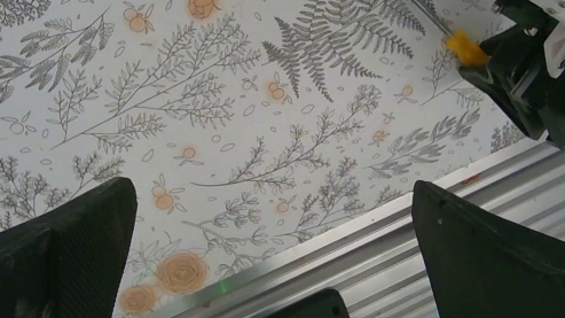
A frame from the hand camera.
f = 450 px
Input: State whether the screwdriver located at [468, 49] appears left or right of the gripper.
Output: For the screwdriver located at [468, 49], it's right.
Input: If the end effector travels 100 millimetres straight along where it's pointed, does it stop short of the screwdriver located at [468, 49]?
Output: yes
